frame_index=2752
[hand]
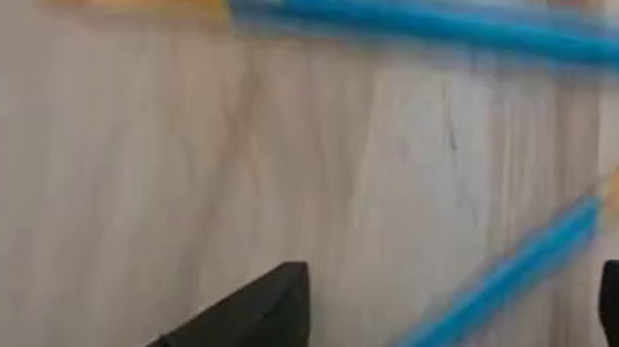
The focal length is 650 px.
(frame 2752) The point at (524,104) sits 12.8 centimeters from the camera.
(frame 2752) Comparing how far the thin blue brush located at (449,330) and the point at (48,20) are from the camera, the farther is the point at (48,20).
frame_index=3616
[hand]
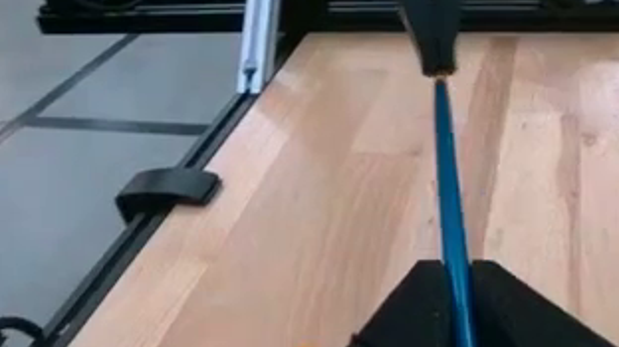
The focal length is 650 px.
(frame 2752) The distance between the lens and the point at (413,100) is 13.0 centimeters.
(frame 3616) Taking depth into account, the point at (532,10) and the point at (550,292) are 29.5 centimeters apart.
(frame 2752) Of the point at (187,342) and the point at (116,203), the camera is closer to the point at (187,342).
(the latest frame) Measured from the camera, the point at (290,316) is 30.8 centimeters away.
